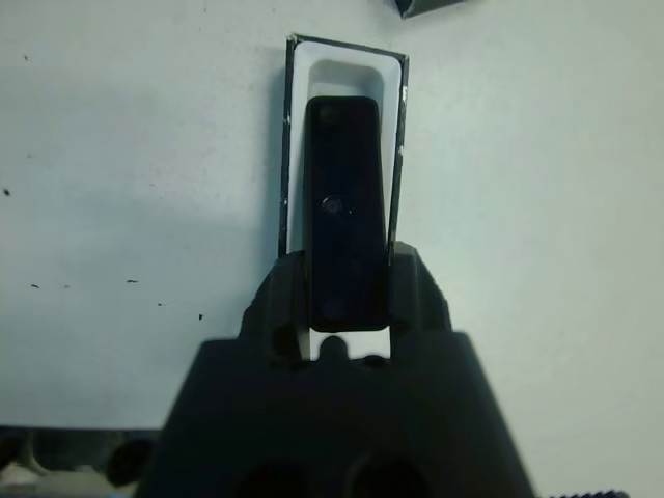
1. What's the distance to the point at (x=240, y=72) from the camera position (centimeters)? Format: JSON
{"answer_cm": 13.4}
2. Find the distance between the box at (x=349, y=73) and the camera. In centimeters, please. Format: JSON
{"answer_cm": 12.4}
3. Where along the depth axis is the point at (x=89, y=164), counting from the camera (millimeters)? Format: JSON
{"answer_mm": 125}
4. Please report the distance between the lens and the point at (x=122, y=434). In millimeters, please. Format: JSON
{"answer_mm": 139}
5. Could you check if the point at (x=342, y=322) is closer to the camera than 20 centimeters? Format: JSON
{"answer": true}
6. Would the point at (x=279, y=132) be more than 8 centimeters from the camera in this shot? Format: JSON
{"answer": true}
